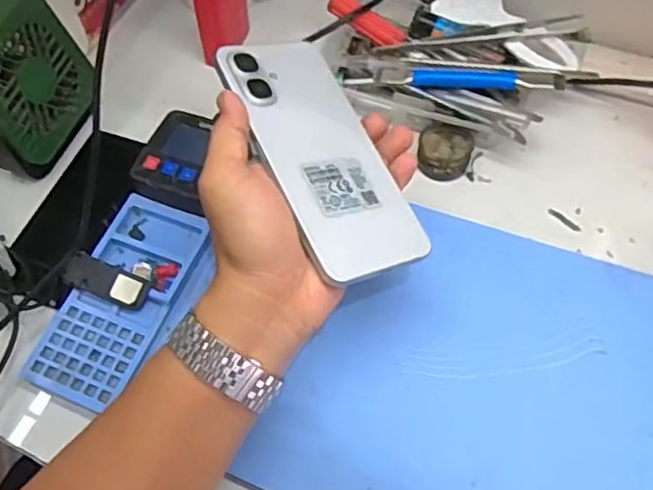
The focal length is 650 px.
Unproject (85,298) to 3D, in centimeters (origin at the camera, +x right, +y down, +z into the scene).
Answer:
(-16.4, 3.6, 43.0)

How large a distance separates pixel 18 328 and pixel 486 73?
38.1 centimetres

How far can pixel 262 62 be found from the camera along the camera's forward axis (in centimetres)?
39.7

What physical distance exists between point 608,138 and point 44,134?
0.426 meters

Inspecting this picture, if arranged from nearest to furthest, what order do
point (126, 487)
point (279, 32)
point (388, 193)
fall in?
point (126, 487)
point (388, 193)
point (279, 32)

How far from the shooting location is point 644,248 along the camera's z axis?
463 millimetres

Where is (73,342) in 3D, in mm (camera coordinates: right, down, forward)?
(-166, 64, 415)

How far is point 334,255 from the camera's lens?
351 millimetres

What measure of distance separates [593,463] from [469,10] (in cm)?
34.7

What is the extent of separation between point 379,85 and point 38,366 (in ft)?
1.057

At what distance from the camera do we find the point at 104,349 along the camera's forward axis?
0.415 meters

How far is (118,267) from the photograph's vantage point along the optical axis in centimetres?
44.0

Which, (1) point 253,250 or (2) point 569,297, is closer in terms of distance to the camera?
(1) point 253,250

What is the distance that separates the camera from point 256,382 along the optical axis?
13.13 inches

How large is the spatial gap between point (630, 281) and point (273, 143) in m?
0.250

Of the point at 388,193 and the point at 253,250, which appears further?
the point at 388,193

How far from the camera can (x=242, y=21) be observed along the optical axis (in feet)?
1.832

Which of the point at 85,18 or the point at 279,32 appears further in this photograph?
the point at 279,32

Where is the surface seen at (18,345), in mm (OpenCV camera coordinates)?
(-206, 67, 421)

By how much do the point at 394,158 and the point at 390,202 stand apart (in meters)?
0.032

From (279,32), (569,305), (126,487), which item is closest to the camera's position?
(126,487)

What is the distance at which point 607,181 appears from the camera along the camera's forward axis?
1.626 feet

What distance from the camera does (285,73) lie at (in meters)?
0.400
